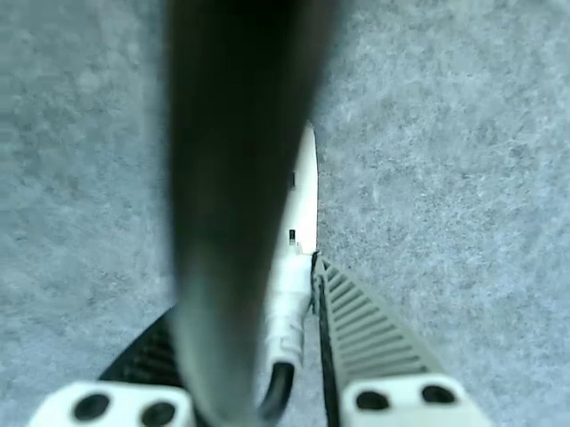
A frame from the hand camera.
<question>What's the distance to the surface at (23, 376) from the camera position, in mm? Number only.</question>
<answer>199</answer>
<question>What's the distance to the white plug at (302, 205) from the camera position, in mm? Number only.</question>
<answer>139</answer>
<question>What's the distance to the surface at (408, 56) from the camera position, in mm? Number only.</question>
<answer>137</answer>
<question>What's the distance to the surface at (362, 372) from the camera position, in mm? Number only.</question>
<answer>82</answer>
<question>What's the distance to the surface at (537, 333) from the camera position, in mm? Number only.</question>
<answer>185</answer>
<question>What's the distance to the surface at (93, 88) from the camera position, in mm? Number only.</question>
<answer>144</answer>
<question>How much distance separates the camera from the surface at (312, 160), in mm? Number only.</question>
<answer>142</answer>
